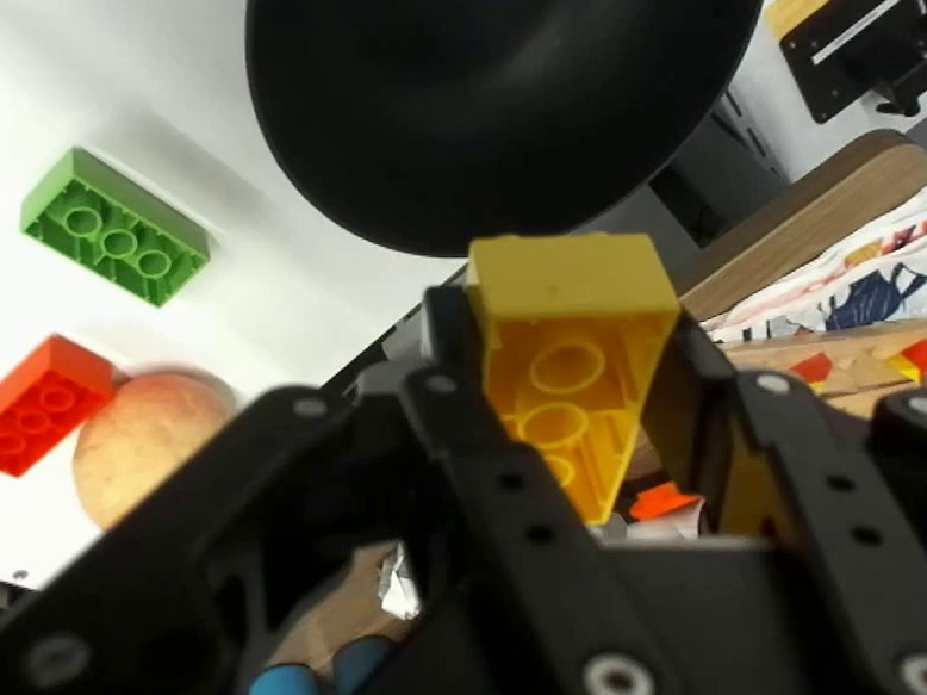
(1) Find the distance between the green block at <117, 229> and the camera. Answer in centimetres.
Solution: 32.5 centimetres
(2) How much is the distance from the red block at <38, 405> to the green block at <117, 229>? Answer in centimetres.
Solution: 10.0 centimetres
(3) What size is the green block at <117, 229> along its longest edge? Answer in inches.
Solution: 2.6 inches
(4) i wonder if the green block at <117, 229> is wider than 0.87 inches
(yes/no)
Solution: Yes
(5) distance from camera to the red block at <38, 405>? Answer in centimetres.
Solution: 37.5 centimetres
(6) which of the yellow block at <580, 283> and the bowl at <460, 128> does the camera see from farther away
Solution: The bowl
